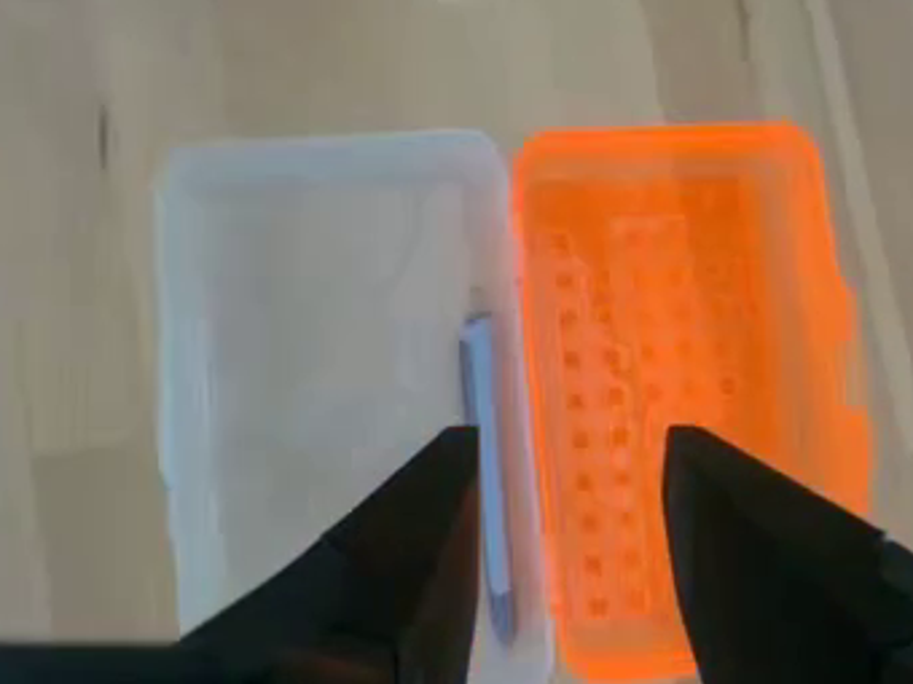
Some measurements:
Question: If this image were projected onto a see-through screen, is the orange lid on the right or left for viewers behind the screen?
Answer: left

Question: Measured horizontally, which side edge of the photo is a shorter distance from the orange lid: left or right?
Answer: right

